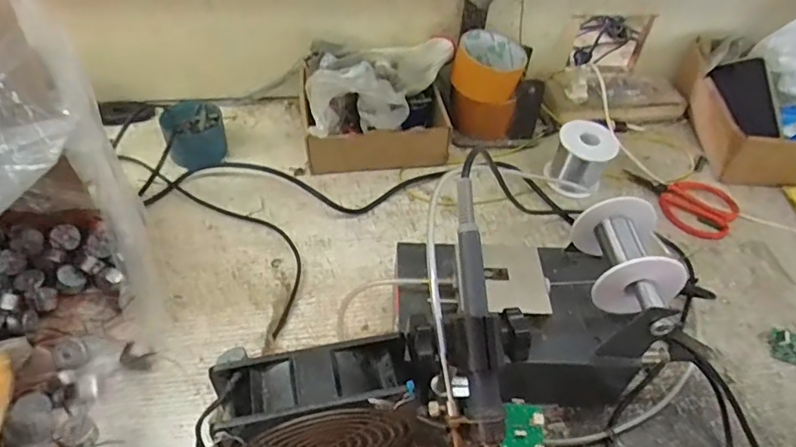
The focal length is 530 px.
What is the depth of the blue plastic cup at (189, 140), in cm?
59.4
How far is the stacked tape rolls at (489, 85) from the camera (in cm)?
66.1
